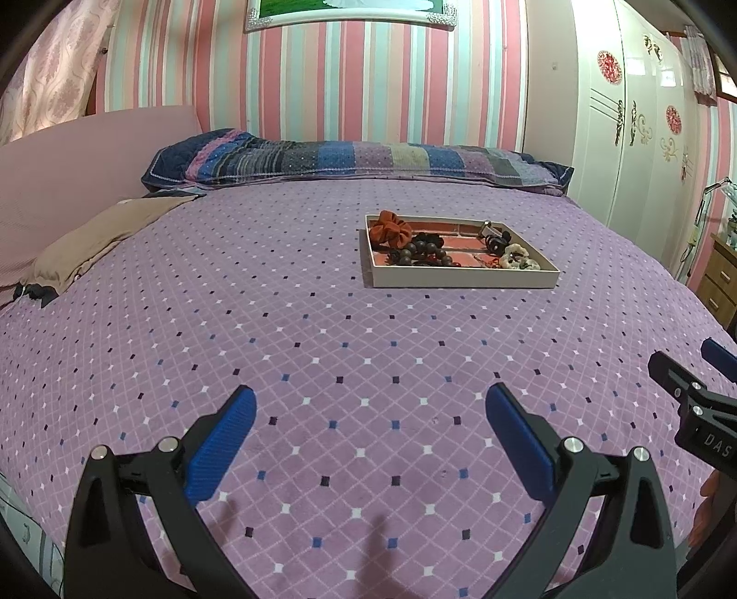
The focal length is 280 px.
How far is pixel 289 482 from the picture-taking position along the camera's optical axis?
0.179 m

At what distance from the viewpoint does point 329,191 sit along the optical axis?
3.103 feet

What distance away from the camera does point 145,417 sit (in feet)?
0.651

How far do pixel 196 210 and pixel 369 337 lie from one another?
2.776 feet

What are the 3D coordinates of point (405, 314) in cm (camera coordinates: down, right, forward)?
(1.6, 4.6, 35.8)

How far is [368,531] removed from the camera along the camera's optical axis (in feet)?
0.496

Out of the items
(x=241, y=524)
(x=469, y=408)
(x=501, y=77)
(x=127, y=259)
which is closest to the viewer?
(x=241, y=524)

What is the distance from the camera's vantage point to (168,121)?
1132 mm

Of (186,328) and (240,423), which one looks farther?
(186,328)

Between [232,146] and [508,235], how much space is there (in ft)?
4.873

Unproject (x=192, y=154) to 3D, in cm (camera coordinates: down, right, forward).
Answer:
(-78.6, -93.5, 114.3)

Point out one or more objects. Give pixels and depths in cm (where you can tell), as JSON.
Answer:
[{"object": "dark bead bracelet", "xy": [424, 253]}, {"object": "tan cloth", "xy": [97, 239]}, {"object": "white wardrobe", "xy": [645, 115]}, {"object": "purple diamond-print bedspread", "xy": [277, 331], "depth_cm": 32.2}, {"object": "shallow white jewelry tray", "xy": [461, 278], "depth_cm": 41.2}, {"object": "orange scrunchie", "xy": [390, 229], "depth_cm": 48.3}]

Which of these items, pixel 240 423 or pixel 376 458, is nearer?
pixel 240 423

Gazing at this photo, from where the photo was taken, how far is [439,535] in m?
0.146

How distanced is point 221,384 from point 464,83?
2027 mm

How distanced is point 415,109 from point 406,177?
79.4 cm

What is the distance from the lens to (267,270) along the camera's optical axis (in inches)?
17.87

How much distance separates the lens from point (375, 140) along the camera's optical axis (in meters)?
1.625
